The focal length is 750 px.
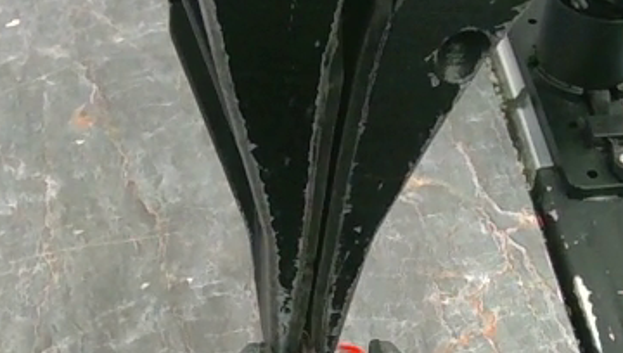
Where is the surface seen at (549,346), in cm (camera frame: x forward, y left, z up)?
(36.0, -11.8, -8.4)

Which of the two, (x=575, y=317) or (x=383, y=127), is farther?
(x=575, y=317)

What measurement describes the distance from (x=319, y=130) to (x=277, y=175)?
0.033ft

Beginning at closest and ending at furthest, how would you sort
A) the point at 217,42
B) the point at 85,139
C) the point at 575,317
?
the point at 217,42 → the point at 575,317 → the point at 85,139

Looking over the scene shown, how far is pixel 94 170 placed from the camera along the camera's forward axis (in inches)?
18.01

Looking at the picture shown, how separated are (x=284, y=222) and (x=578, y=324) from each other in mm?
293

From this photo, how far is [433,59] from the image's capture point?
104mm

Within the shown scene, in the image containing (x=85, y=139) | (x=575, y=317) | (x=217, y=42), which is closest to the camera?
(x=217, y=42)

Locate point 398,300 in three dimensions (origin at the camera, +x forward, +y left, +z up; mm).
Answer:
(383, -45, -64)

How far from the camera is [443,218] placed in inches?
16.46

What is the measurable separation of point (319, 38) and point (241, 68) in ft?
0.037

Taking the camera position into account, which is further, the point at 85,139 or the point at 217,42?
the point at 85,139

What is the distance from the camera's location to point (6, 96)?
508 mm

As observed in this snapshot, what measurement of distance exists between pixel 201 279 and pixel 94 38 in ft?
0.751

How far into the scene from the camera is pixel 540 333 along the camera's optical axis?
1.198 ft

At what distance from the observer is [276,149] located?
0.113 metres

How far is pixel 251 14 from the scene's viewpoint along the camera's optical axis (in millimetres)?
94

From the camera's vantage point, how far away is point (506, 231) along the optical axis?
40.9cm

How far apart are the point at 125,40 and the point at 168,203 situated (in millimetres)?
157

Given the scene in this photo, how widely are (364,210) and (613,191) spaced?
0.335 meters

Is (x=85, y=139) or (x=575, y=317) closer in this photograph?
(x=575, y=317)

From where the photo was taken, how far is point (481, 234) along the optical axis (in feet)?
1.342

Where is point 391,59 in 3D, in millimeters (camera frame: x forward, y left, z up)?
(102, -11, 15)
